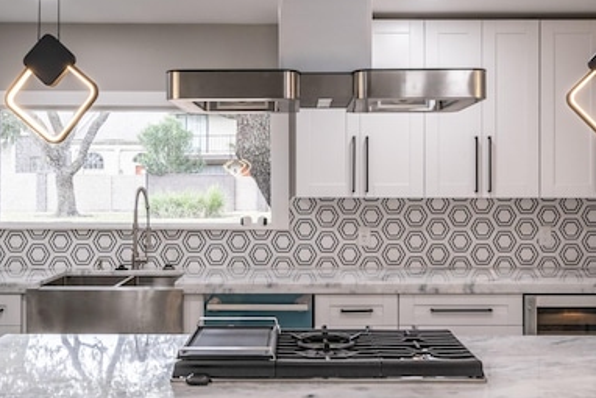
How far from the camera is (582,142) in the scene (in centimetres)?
448

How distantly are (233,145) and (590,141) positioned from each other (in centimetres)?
216

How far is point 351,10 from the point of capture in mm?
2409

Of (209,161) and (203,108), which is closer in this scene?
(203,108)

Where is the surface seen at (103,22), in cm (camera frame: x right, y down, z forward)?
(-118, -107, 485)

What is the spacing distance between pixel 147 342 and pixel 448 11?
2790 mm

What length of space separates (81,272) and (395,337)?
2729mm

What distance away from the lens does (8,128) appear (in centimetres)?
505

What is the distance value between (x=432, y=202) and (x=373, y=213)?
374 mm

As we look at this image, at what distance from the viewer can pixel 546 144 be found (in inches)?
177

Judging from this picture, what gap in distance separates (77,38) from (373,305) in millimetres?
2453

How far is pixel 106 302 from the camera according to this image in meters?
3.98

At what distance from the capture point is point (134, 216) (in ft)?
15.1

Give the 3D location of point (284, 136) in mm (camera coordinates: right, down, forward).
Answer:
(-79, -381, 4823)

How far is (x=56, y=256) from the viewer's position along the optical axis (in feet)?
16.2

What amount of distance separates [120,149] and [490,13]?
2419 millimetres

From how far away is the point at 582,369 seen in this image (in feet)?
7.30

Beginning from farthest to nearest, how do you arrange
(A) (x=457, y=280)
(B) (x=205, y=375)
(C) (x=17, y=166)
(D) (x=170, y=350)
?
1. (C) (x=17, y=166)
2. (A) (x=457, y=280)
3. (D) (x=170, y=350)
4. (B) (x=205, y=375)

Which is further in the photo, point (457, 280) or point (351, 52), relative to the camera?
point (457, 280)

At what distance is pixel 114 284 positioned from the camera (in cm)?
471

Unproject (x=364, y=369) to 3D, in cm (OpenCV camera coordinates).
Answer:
(18, 46, 211)

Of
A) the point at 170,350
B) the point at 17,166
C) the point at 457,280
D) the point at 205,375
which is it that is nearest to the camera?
the point at 205,375

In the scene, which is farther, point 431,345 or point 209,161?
point 209,161
